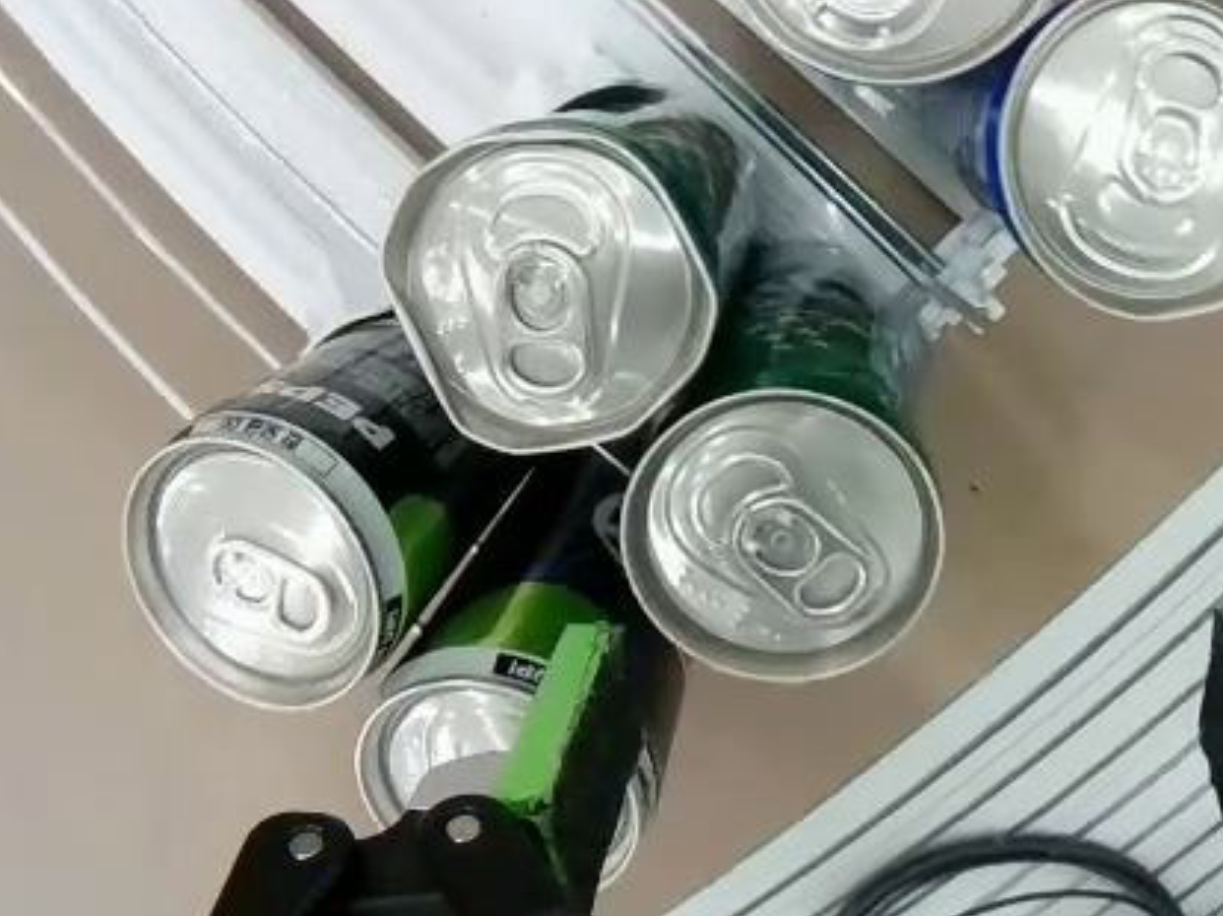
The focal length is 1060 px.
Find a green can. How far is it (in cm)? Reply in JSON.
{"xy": [787, 539], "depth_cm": 16.6}
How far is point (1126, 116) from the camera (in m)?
0.149
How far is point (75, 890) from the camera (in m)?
0.400
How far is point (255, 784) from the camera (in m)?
0.366
